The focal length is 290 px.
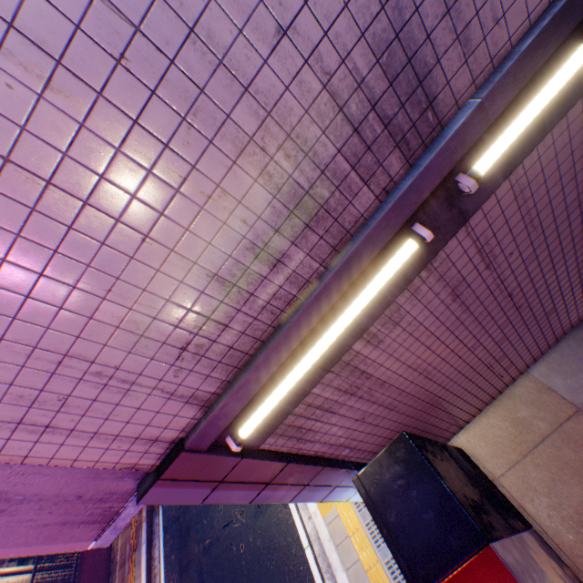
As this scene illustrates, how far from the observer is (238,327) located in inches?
77.4

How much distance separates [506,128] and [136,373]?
291cm

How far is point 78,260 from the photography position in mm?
1398

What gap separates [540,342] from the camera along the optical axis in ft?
13.7

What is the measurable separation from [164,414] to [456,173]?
2657 millimetres

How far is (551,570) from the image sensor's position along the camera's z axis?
2963 mm

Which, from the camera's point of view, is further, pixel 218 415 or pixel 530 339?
pixel 530 339

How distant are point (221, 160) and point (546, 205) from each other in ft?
9.35

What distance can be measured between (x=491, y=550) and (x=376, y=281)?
2.56m

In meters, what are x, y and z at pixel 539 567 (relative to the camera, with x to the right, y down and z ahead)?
(2.40, 2.67, 2.81)

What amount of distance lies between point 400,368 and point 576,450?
9.73 ft

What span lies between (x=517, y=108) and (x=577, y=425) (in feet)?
14.0

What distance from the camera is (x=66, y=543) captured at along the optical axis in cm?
250

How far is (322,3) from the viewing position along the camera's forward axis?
4.11 feet

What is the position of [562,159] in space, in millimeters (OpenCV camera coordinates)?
(2193, -1065, 2359)

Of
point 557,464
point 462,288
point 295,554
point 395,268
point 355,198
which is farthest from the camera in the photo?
point 295,554

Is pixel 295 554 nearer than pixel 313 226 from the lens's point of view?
No

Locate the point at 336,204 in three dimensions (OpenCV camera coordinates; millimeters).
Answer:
(275, -530, 1777)

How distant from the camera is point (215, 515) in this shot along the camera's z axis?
25.9ft

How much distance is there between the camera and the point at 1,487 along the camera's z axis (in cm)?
194

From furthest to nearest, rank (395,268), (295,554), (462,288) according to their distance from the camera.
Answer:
(295,554) > (462,288) > (395,268)

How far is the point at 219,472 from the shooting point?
2541 millimetres

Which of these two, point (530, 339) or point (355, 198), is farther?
point (530, 339)
